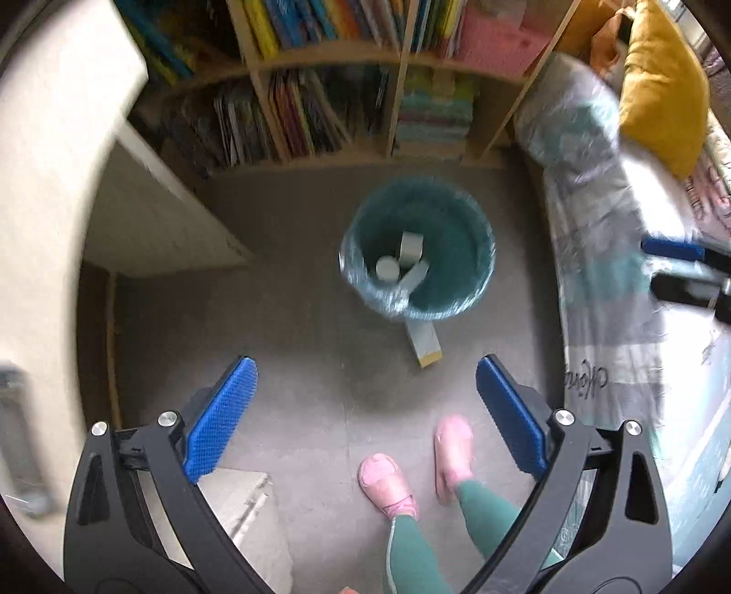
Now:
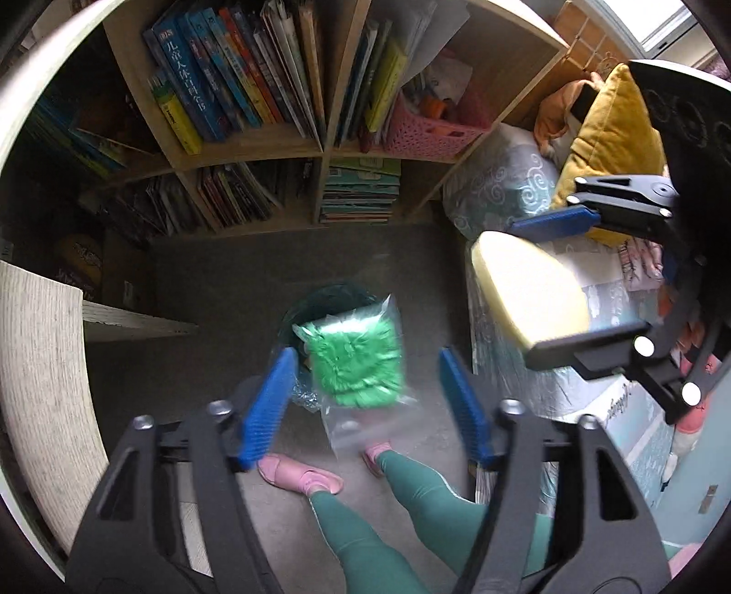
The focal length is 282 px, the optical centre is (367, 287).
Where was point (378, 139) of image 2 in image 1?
[452, 50]
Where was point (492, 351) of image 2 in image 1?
[582, 280]
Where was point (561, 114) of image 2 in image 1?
[610, 44]
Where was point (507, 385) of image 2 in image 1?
[600, 317]
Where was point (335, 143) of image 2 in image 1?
[411, 49]
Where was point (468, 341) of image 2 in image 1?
[550, 289]
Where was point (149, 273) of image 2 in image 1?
[205, 202]
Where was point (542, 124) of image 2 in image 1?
[597, 55]
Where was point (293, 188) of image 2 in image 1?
[363, 126]
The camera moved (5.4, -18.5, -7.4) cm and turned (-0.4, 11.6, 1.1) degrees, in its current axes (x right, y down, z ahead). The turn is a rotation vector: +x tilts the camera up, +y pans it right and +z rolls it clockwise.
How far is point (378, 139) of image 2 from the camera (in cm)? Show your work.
Same point in image 1: (452, 50)
Lens distortion: too large to triangulate
Estimated depth ≈ 46.8 cm
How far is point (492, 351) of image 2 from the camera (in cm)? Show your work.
Same point in image 1: (582, 280)
Lens distortion: too large to triangulate
Estimated depth ≈ 64.0 cm
